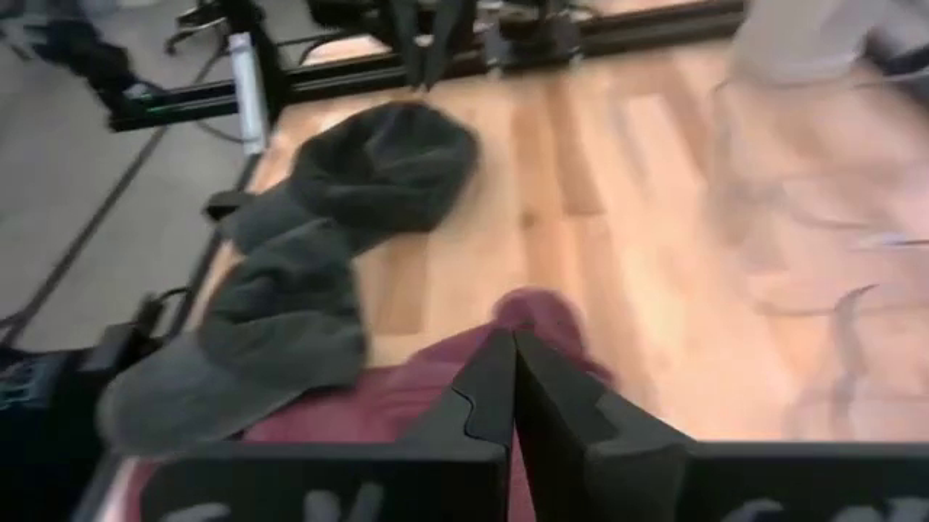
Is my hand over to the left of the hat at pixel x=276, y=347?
No.
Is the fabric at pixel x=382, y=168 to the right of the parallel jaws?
No.
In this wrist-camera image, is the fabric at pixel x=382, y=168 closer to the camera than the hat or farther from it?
Farther.
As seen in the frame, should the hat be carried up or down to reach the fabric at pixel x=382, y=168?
Up.
